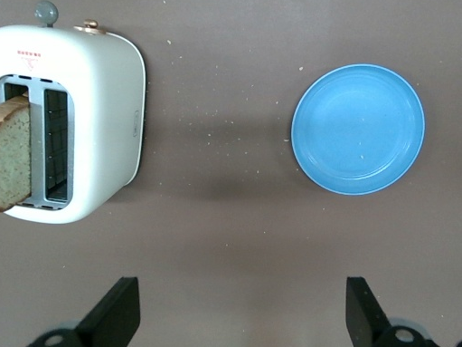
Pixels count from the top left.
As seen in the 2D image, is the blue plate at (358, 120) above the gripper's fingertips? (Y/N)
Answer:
Y
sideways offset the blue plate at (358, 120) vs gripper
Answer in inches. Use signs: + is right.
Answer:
5.9
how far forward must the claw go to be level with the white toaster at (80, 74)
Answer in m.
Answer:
0.213
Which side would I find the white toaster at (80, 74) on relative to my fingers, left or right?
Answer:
left
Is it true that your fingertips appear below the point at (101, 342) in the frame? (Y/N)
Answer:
N
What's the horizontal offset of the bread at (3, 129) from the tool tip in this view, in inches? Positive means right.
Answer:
-9.7
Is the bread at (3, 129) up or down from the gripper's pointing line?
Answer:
up
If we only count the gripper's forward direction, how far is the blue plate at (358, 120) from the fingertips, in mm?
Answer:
377
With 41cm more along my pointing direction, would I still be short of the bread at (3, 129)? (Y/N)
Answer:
N
